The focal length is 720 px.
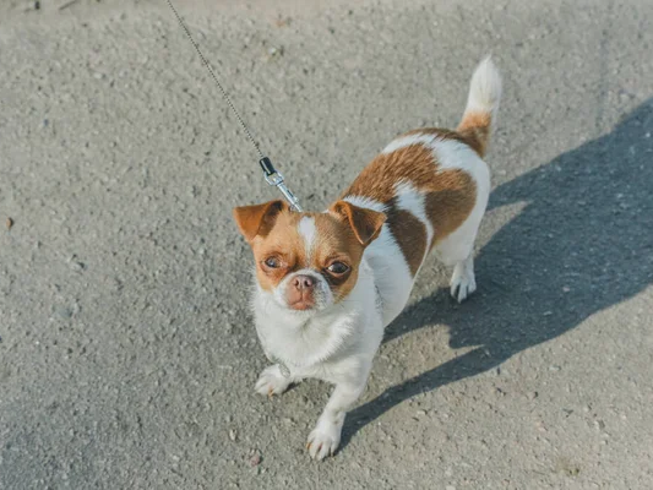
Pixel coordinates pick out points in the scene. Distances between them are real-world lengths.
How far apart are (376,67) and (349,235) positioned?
2446mm

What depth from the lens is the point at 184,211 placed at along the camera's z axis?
4168mm

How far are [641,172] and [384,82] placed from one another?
169 centimetres

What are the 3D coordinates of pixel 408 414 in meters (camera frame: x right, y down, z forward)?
(0.40, 0.82, 3.47)

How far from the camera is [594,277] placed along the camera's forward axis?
3.91m

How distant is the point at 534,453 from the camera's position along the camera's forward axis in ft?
10.9

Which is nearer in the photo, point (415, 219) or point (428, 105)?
point (415, 219)

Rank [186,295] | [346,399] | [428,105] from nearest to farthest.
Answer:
[346,399] < [186,295] < [428,105]

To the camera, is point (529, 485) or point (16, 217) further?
point (16, 217)

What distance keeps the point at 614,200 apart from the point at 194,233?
2.45 metres

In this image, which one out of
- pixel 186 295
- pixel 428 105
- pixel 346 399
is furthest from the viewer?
pixel 428 105

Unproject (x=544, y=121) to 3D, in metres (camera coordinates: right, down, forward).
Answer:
(1.38, -0.78, 4.54)

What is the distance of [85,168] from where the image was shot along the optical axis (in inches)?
171

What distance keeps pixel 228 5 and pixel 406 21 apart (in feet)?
4.11

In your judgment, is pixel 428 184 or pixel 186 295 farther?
pixel 186 295

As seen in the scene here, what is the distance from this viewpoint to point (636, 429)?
3.39m

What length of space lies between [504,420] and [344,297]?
1.23m

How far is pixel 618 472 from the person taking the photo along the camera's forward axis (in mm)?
3268

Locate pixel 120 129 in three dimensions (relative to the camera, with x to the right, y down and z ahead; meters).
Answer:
(-1.29, -0.73, 4.52)

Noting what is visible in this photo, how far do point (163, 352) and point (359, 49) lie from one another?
2483 millimetres

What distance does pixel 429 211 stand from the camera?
3.21 meters

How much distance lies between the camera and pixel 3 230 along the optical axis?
4.08 meters

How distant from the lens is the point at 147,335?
146 inches
